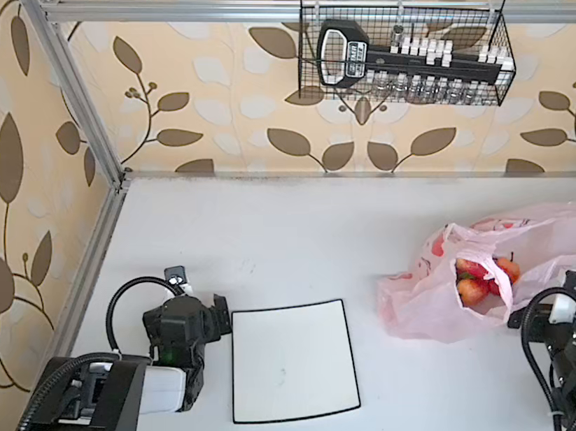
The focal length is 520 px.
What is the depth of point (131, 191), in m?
1.21
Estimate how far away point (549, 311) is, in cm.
81.5
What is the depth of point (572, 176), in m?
1.24
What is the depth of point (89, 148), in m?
1.17
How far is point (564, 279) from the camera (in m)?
0.80
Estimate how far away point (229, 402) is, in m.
0.87
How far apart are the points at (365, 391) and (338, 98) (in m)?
0.61
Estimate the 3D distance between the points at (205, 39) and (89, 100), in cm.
31.1
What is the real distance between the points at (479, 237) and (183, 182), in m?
0.72
